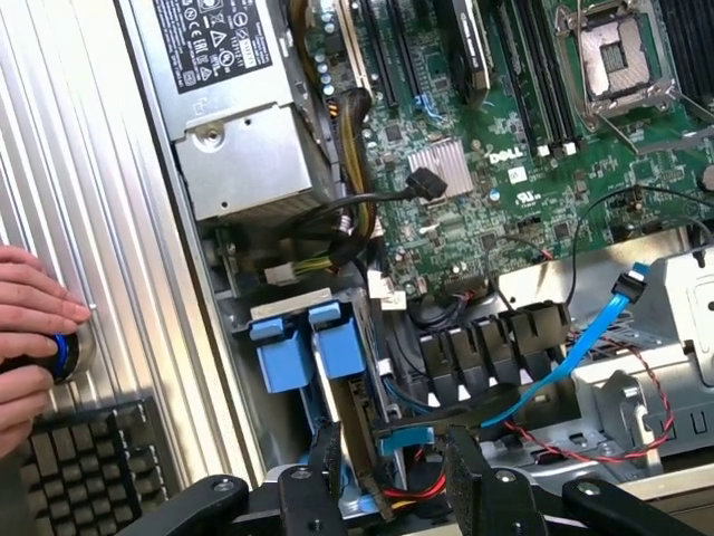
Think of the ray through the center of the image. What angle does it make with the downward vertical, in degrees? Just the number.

5

